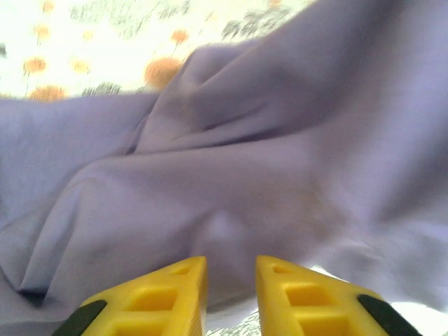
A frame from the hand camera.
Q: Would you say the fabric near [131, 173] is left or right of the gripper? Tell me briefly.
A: The fabric near [131, 173] is positioned to the gripper's left.
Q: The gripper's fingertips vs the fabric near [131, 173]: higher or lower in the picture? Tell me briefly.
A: The gripper's fingertips are lower in the picture.
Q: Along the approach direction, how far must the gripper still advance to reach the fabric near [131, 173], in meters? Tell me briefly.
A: The gripper's remaining advance to be level with the fabric near [131, 173] is 0.069 meters.
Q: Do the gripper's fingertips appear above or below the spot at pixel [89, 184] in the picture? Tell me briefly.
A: The gripper's fingertips appear below the spot at pixel [89, 184] in the picture.
